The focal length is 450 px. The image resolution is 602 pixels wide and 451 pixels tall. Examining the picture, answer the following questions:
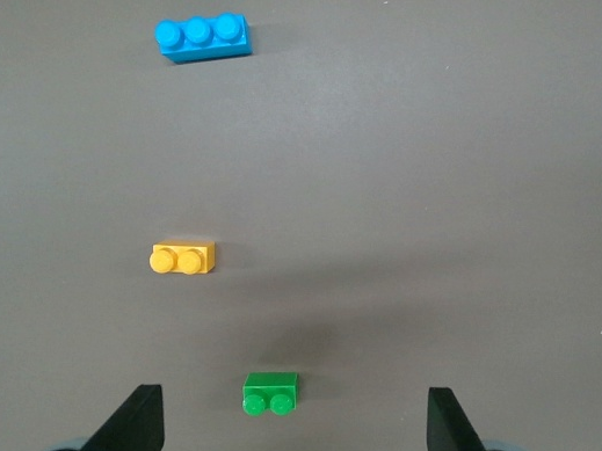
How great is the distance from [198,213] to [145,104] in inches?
5.56

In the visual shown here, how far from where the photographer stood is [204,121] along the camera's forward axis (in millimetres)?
535

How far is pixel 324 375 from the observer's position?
573 mm

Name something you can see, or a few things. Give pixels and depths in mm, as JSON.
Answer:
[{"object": "green brick", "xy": [270, 390], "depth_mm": 537}, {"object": "yellow block", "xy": [185, 257], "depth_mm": 512}]

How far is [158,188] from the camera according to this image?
0.550 metres

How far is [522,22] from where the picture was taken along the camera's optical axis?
0.499 meters

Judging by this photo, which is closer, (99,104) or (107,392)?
(99,104)

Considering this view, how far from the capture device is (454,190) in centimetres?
53.1

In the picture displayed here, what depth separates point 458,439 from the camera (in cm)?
11.9

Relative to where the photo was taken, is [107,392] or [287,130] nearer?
[287,130]

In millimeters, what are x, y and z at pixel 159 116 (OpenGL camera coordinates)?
(-166, 128, -538)

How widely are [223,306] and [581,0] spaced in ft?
1.817

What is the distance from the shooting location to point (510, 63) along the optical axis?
1.660ft

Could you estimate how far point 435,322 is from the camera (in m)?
0.555

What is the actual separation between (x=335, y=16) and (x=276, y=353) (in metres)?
0.411

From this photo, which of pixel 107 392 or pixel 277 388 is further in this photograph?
pixel 107 392

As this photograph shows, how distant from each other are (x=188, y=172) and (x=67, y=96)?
0.539ft

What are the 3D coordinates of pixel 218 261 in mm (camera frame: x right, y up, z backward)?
(-101, -44, -559)
